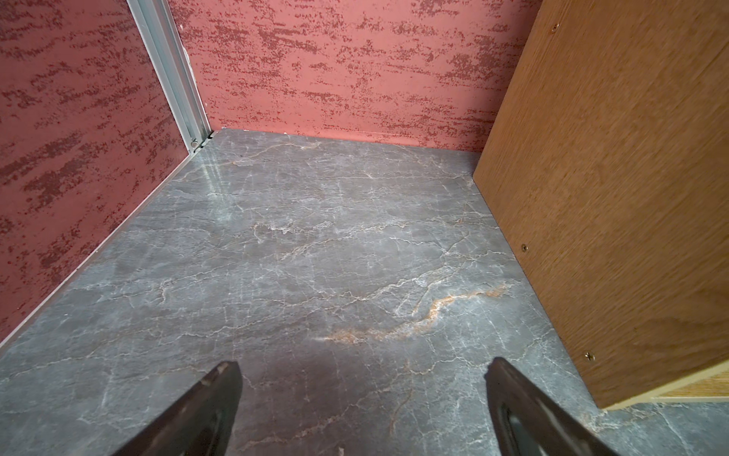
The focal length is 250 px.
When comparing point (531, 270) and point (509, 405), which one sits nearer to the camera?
point (509, 405)

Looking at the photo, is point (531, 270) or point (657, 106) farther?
point (531, 270)

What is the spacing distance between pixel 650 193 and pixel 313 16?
1.260ft

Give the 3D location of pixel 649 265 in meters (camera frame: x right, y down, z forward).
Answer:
(0.166, 0.021, 0.147)

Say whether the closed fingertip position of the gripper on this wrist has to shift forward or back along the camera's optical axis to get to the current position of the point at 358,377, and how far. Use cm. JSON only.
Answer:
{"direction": "forward", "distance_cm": 8.2}

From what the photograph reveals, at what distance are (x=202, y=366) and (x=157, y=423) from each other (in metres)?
0.133

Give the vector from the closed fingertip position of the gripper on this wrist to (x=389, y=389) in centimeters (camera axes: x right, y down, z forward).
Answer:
(1.9, 5.4, 7.9)

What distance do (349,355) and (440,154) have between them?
0.316 meters

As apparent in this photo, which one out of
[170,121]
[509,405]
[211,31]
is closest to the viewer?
[509,405]

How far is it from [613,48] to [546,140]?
0.069 metres

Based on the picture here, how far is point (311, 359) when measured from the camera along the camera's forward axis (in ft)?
0.602

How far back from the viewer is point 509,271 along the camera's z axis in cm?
25.1

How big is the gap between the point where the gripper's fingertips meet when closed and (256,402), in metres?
0.112

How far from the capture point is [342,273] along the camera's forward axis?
0.237 metres

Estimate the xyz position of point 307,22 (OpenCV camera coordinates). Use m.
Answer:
(-0.073, -0.255, 0.341)

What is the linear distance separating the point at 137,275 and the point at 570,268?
35.9 cm

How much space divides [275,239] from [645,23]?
305 millimetres

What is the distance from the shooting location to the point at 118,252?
0.777ft

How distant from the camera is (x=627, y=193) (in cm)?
15.9

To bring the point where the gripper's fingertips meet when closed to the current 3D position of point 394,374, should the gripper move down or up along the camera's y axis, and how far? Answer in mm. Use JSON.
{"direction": "down", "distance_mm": 48}

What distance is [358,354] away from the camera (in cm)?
18.8

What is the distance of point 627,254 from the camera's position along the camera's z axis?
15.8cm

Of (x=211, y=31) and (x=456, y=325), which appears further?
(x=211, y=31)

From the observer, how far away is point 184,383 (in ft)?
0.555

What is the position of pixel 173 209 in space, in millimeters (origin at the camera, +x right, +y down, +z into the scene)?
(-208, -17, 281)

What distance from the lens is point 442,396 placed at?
0.566ft

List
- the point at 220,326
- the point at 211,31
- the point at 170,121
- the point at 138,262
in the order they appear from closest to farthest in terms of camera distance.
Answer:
1. the point at 220,326
2. the point at 138,262
3. the point at 211,31
4. the point at 170,121
